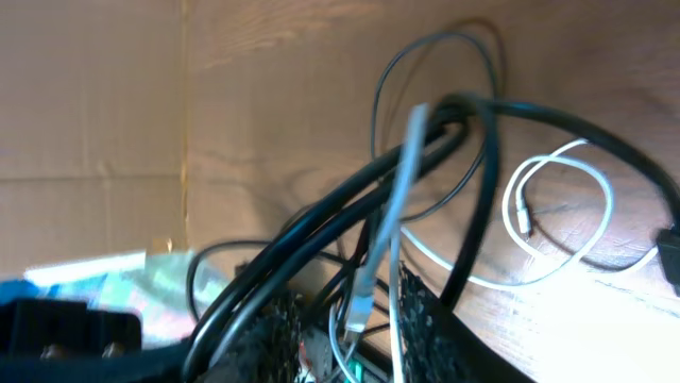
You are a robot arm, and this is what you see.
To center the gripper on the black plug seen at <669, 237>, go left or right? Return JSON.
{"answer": "right"}
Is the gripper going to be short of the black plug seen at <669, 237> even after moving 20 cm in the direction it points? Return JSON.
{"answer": false}
